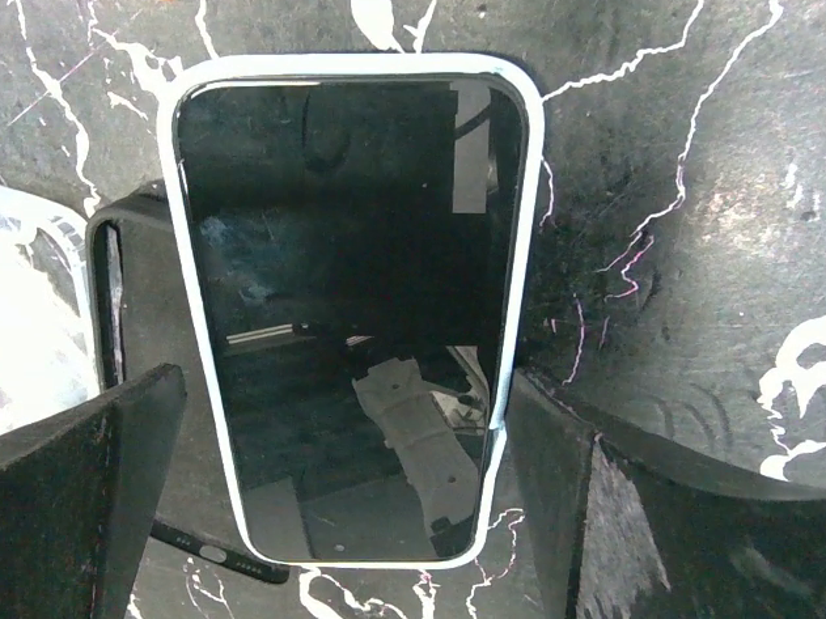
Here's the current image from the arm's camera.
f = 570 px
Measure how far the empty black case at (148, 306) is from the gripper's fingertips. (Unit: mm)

69

